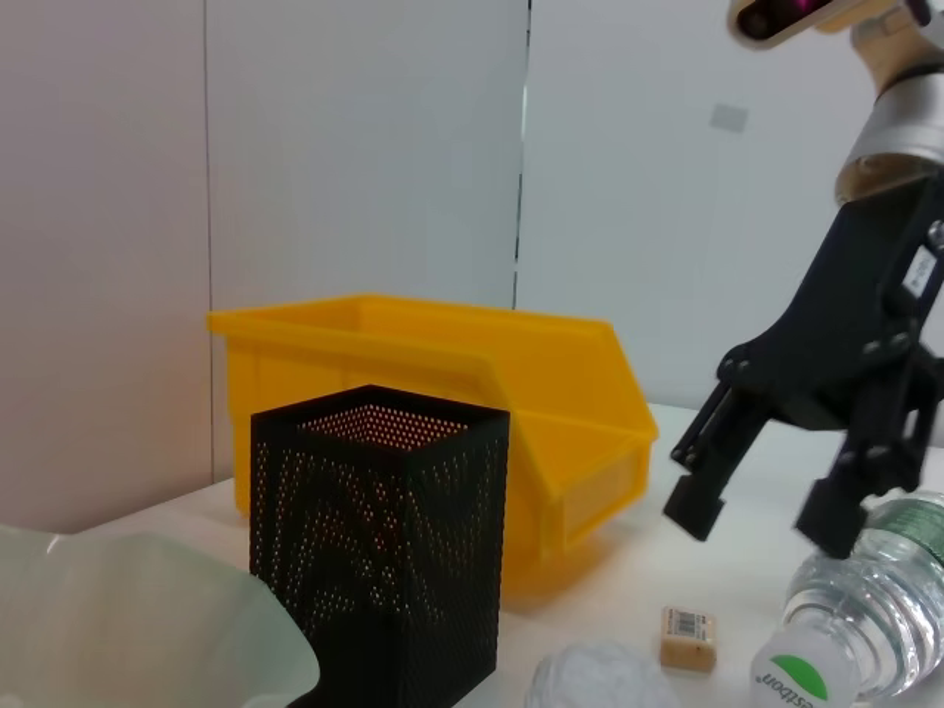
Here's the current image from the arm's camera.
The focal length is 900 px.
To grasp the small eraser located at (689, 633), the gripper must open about 0.9 inches.
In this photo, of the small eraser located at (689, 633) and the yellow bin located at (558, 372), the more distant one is the yellow bin.
